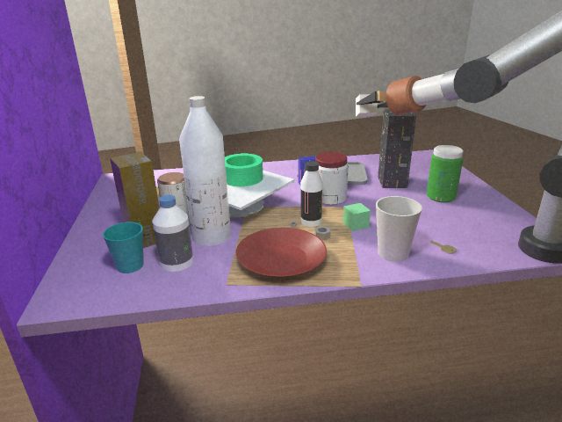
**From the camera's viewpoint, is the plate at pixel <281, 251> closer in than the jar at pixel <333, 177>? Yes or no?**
Yes

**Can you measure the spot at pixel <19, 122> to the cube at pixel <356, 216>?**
0.704m

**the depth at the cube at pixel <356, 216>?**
0.986m

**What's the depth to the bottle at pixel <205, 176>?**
0.884m

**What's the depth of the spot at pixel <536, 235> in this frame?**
0.889m

